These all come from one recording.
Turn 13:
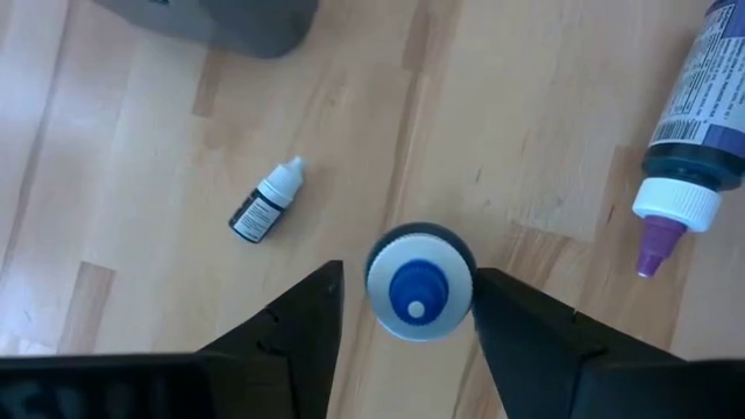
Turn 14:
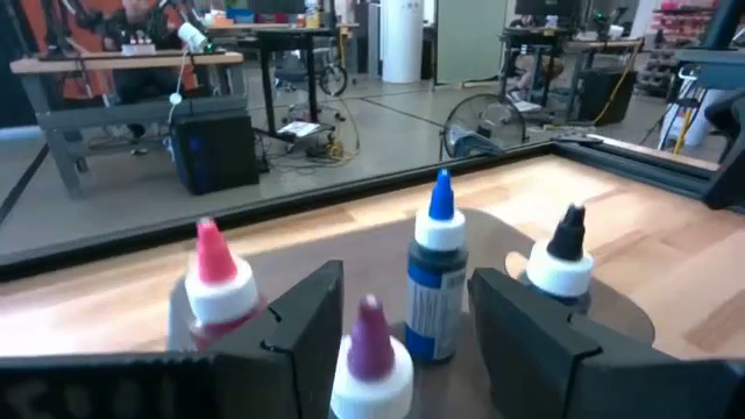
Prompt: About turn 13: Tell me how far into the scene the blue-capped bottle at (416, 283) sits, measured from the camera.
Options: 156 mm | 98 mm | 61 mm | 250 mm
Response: 98 mm

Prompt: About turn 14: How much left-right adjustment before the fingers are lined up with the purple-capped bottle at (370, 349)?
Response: left 12 mm

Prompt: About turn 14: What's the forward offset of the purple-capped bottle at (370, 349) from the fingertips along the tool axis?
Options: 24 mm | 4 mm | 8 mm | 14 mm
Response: 24 mm

